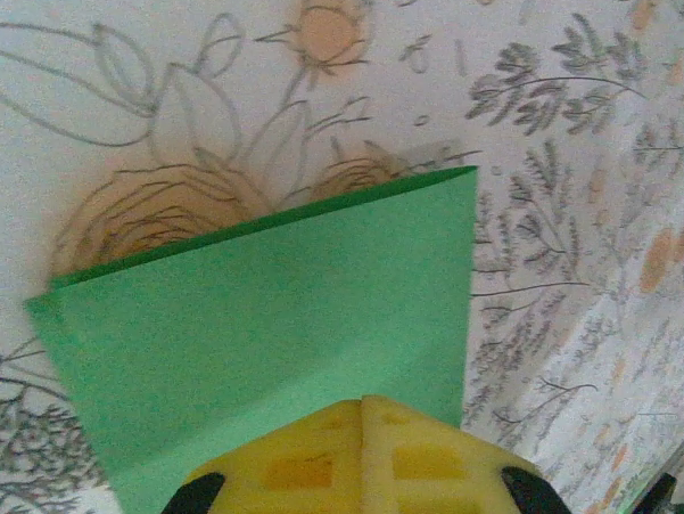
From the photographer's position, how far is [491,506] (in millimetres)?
55

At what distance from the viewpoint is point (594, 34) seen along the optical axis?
14.1cm

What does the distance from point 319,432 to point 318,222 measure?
0.041 metres

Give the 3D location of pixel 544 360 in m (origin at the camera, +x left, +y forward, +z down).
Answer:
(-0.088, 0.189, 0.045)

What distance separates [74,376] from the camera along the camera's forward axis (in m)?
0.075

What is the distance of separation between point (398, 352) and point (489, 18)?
9.0 cm

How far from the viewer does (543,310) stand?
6.87 inches

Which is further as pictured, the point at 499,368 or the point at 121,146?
the point at 499,368

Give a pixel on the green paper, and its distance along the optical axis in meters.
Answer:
[271,313], 0.093 meters

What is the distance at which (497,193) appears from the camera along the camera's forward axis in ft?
0.440

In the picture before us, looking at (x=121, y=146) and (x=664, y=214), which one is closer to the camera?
(x=121, y=146)

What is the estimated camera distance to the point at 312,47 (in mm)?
85

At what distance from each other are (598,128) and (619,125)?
1.7 centimetres

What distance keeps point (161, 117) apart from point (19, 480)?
0.066 m

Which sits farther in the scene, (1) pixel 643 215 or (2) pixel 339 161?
(1) pixel 643 215

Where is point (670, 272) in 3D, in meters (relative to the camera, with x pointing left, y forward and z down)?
(-0.202, 0.264, 0.010)

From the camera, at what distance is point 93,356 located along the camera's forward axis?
0.076 metres

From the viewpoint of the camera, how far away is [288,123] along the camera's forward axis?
8.7cm
